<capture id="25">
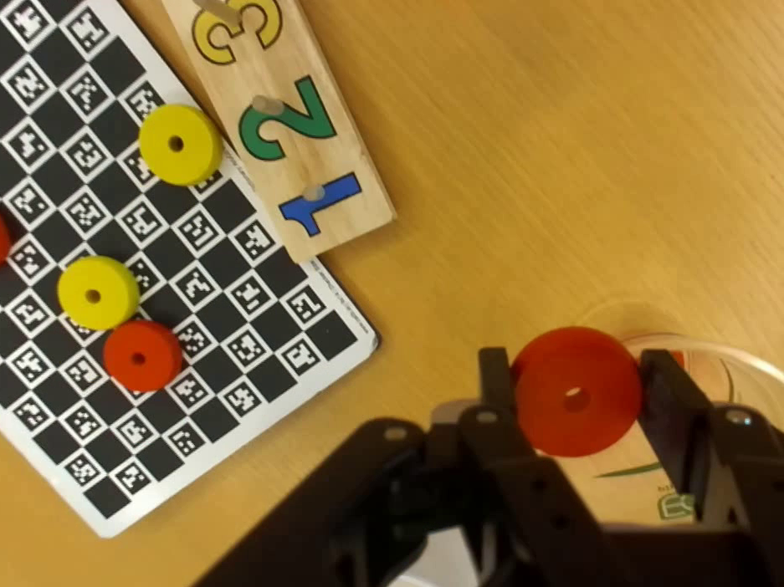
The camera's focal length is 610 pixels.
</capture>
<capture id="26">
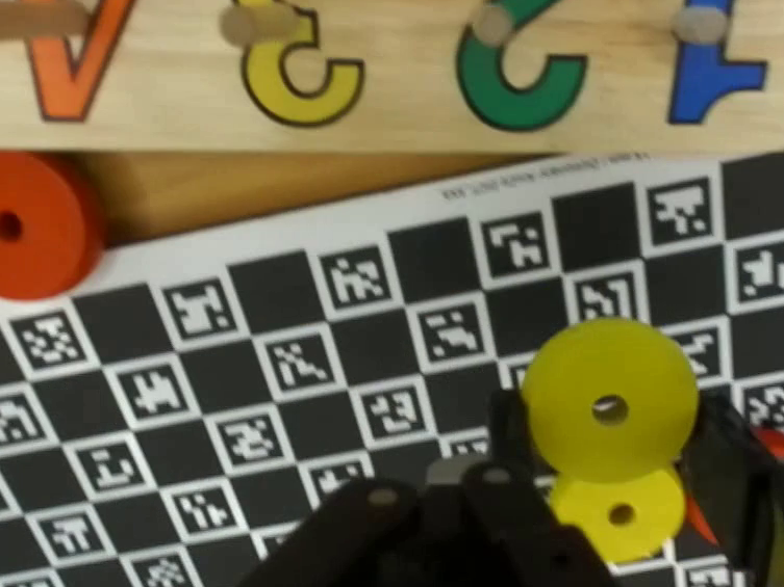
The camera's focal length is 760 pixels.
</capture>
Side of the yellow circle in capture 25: left.
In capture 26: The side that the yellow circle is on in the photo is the right.
